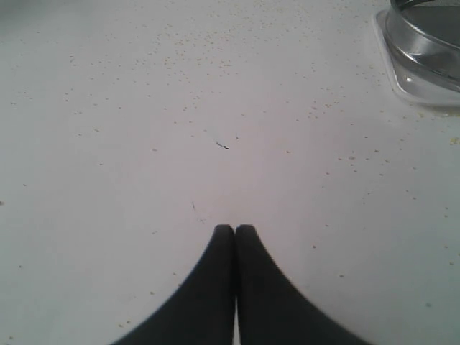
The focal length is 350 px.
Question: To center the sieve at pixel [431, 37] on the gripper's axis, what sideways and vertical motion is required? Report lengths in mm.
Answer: Right: 184 millimetres, up: 60 millimetres.

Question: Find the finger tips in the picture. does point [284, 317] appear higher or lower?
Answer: Lower.

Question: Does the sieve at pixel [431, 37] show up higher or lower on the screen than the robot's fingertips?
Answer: Higher.

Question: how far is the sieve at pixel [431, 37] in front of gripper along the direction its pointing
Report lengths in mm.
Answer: 245 millimetres.

